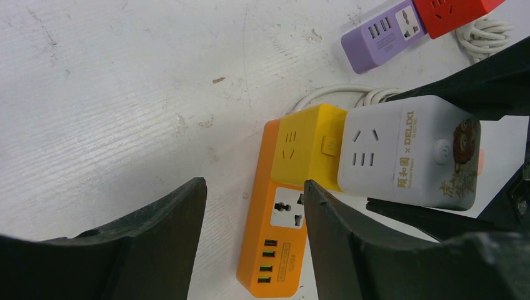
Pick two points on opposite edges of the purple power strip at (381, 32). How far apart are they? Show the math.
True span ≈ 4.7 cm
Edge pixels: (373, 18), (394, 55)
Span in pixels = √((394 - 373)² + (55 - 18)²) = 43 px
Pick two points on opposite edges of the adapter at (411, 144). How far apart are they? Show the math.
True span ≈ 5.4 cm
Edge pixels: (404, 203), (417, 97)
Span in pixels = √((417 - 404)² + (203 - 97)²) = 107 px
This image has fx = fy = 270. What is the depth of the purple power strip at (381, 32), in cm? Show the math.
Distance from the camera = focal length × true span / span in pixels = 270 × 4.7 / 43 = 29.5 cm
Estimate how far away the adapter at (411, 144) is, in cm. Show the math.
Distance from the camera = focal length × true span / span in pixels = 270 × 5.4 / 107 = 13.6 cm
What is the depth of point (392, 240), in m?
0.067
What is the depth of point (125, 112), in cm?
21.3
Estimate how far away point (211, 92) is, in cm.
24.4
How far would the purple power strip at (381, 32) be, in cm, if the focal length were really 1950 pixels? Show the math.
Distance from the camera = focal length × true span / span in pixels = 1950 × 4.7 / 43 = 213.1 cm
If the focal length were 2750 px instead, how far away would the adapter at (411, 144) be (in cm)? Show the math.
Distance from the camera = focal length × true span / span in pixels = 2750 × 5.4 / 107 = 138.8 cm
